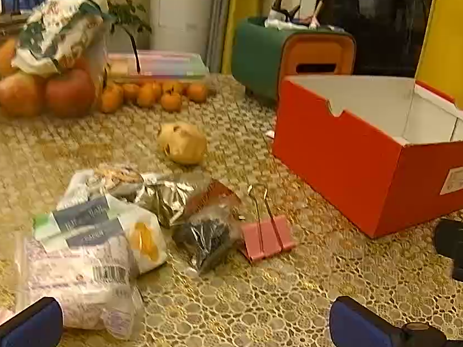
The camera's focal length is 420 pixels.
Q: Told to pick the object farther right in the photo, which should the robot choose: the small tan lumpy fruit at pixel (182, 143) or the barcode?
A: the small tan lumpy fruit
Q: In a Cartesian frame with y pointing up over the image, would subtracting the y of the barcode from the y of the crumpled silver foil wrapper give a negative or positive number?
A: positive
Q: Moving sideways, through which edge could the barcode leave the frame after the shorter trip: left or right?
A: left
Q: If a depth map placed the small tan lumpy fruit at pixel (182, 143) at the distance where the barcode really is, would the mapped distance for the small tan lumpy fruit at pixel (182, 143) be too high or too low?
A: too low
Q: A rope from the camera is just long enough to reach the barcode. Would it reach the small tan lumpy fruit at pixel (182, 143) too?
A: no
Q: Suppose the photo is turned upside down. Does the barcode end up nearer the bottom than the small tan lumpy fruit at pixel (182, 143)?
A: no
